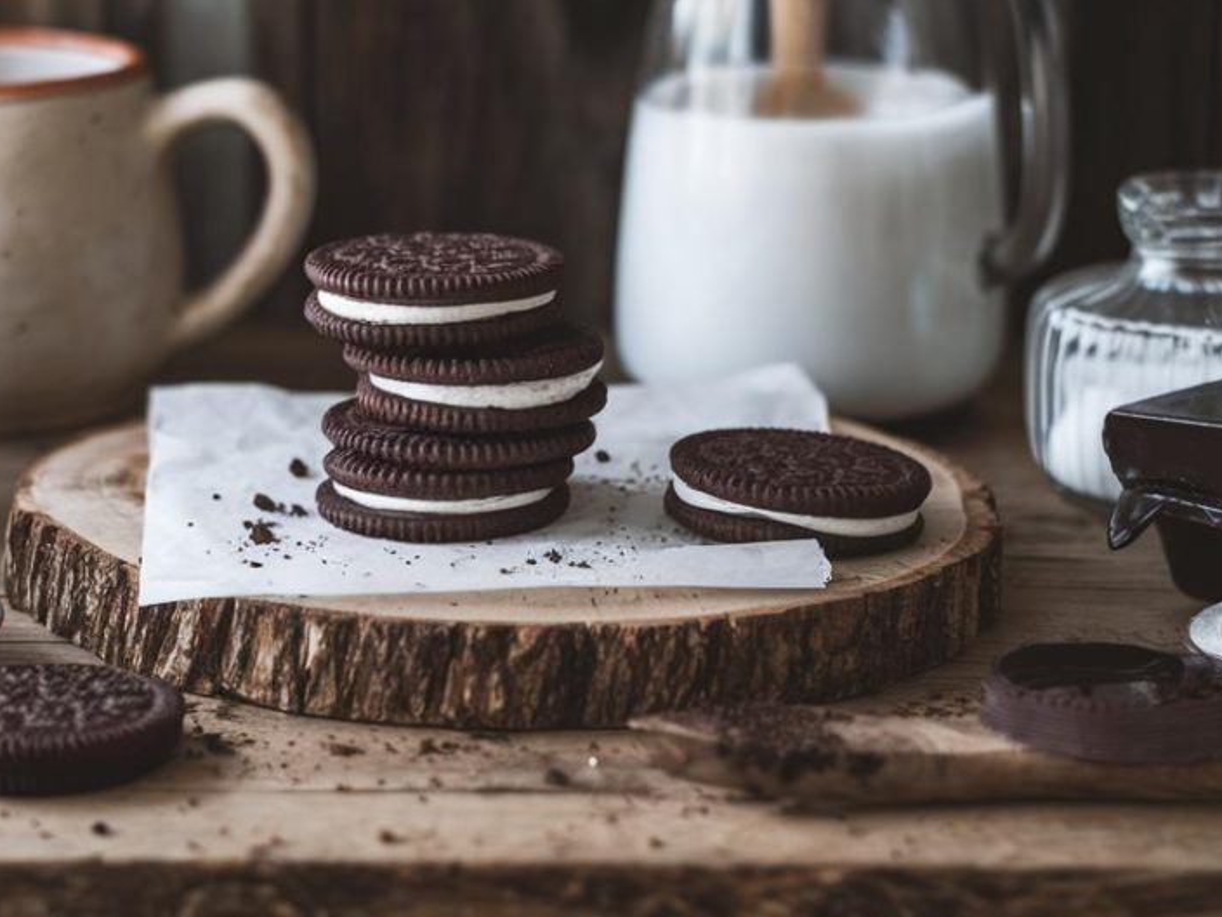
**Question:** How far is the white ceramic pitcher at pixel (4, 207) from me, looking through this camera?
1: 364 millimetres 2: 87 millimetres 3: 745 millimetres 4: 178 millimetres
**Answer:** 3

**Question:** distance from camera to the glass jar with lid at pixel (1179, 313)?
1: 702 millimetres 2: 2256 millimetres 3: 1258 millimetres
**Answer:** 1

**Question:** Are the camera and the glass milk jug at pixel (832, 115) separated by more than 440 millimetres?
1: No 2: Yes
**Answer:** 2

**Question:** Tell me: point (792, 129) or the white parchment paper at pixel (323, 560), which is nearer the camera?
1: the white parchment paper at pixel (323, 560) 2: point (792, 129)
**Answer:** 1

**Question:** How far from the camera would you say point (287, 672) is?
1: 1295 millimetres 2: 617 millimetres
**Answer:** 2

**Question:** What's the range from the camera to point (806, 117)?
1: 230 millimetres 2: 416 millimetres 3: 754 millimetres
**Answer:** 3

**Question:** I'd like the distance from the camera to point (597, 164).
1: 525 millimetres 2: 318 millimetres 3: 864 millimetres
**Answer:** 3

